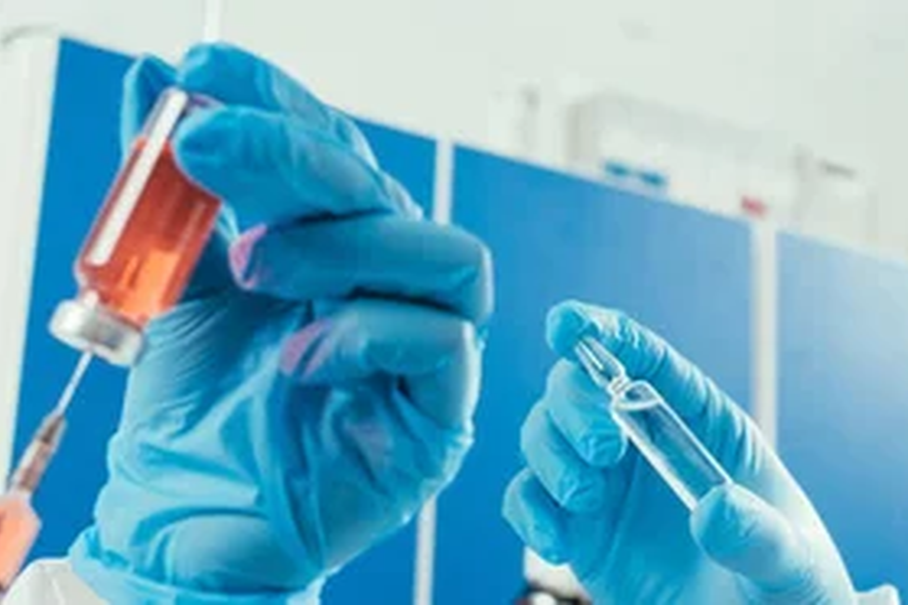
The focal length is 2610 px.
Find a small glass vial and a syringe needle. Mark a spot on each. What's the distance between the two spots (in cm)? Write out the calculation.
Small glass vial: pixel (138, 245), depth ≈ 53.8 cm
Syringe needle: pixel (47, 434), depth ≈ 54.8 cm
Gap across the image ≈ 4.4 cm
Depth gap = 54.8 − 53.8 = 1.0 cm
Total distance = √(gap across the image² + depth gap²) = √(4.4² + 1.0²) = 4.5 cm
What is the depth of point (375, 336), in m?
0.550
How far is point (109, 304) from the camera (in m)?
0.529
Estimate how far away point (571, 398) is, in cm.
61.8
